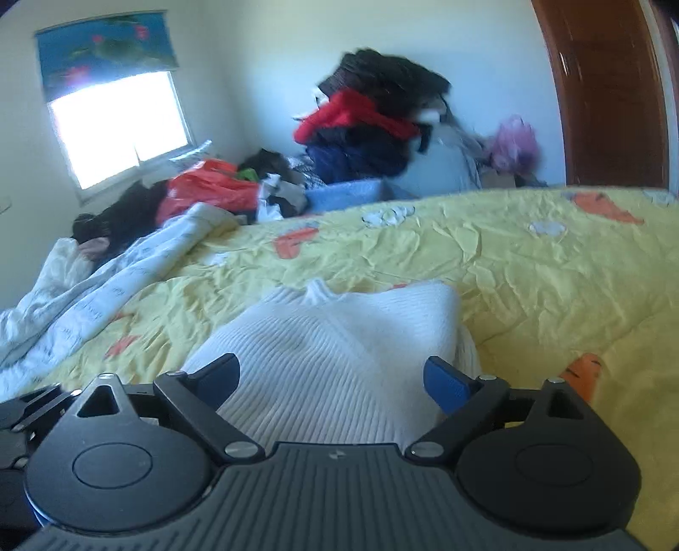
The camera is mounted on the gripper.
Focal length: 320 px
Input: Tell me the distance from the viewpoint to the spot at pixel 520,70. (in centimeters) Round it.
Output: Depth: 140 centimeters.
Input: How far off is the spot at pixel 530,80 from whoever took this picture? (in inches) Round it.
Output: That's 55 inches.
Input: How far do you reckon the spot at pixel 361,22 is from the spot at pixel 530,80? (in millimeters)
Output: Approximately 1208 millimeters.
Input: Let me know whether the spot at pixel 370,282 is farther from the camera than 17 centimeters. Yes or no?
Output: Yes
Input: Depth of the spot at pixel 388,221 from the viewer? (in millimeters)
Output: Around 549 millimeters.
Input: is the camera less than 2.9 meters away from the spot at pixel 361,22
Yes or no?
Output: Yes
